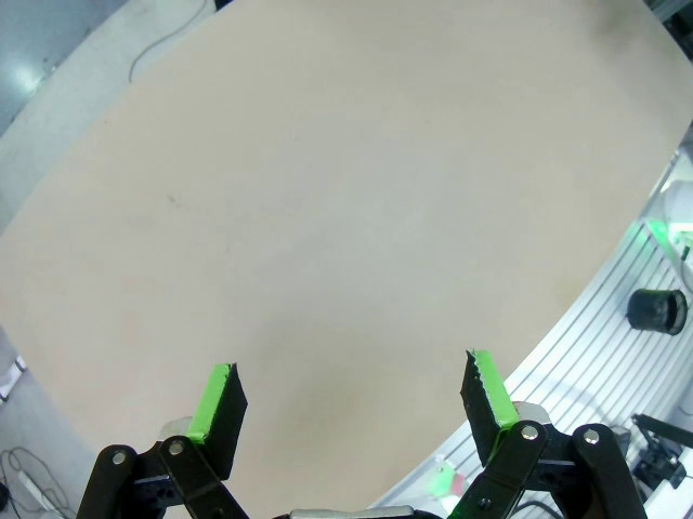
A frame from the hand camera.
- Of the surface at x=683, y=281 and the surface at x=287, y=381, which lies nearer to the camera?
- In the comparison between the surface at x=683, y=281 and the surface at x=287, y=381, the closer to the camera is the surface at x=287, y=381.
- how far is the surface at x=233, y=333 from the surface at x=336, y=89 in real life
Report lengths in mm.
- Straight-line distance, the surface at x=336, y=89 to the surface at x=233, y=333: 315 mm.
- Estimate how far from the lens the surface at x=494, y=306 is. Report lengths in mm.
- In this image, the depth of the surface at x=494, y=306 is roughly 449 mm.
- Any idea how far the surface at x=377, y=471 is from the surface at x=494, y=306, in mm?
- As the crow flies, the surface at x=377, y=471 to the surface at x=494, y=306 is 247 mm.
